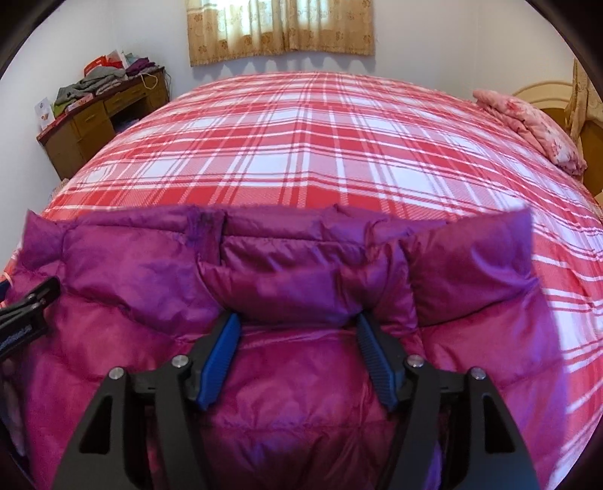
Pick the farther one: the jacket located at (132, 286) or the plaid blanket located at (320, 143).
The plaid blanket is deeper.

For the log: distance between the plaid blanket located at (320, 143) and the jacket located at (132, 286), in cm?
About 25 cm, straight-line.

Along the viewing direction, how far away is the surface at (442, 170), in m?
Roughly 0.22 m.

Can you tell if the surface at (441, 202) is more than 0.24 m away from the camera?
No

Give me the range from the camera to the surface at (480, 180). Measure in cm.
Somewhere near 21 cm.

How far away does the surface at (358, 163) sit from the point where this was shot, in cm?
That's 23 cm.

